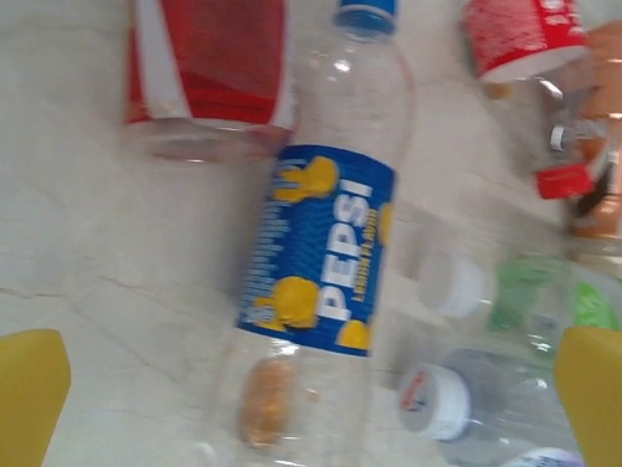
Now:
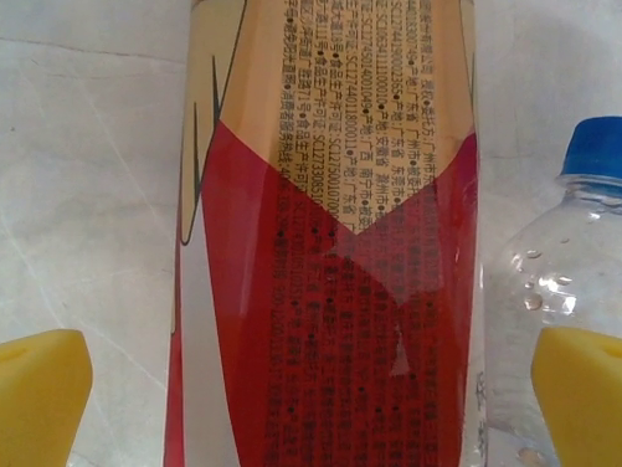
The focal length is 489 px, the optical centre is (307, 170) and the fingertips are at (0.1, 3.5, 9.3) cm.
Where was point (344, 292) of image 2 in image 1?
out of view
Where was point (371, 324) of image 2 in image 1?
[239, 15]
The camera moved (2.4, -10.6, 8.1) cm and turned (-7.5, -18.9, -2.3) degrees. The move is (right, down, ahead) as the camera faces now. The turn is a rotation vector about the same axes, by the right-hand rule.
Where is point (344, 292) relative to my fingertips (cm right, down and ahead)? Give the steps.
Same point in image 1: out of view, so can't triangulate
Estimated depth ~ 8.5 cm
Right of the camera = (x - centre x) * depth / focal length = (344 - 307) * 8.5 / 489 = 0.6 cm
Down from the camera = (y - centre y) * depth / focal length = (292 - 170) * 8.5 / 489 = 2.1 cm
Offset = (right, down, depth) - fingertips = (0.6, 2.1, 8.5) - (0.1, 3.5, 9.3) = (0.5, -1.4, -0.8) cm
Between the fingers? maybe
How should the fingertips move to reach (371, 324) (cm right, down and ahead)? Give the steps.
Same point in image 1: (239, 15)
Lens distortion: small
Corrected for the turn = (239, 15) rotated by (7.5, 18.9, 2.3) degrees = (411, -61)
Parallax in y = -61 - 324 = -385 px
Pixels from centre = -61 - 170 = -231 px
Depth = (focal length * move down - pixels from centre * move ahead) / parallax = (489 * (-10.6) - (-231) * 8.1) / (-385) = (-5183.4 - (-1871.1)) / (-385) = -3312.3 / (-385) = 8.6 cm
Right of the camera = (x - centre x) * depth / focal length = (371 - 307) * 8.6 / 489 = 1.1 cm
Down from the camera = (y - centre y) * depth / focal length = (324 - 170) * 8.6 / 489 = 2.7 cm
Offset = (right, down, depth) - fingertips = (1.1, 2.7, 8.6) - (0.1, 3.5, 9.3) = (1.0, -0.8, -0.7) cm
Between the fingers? maybe
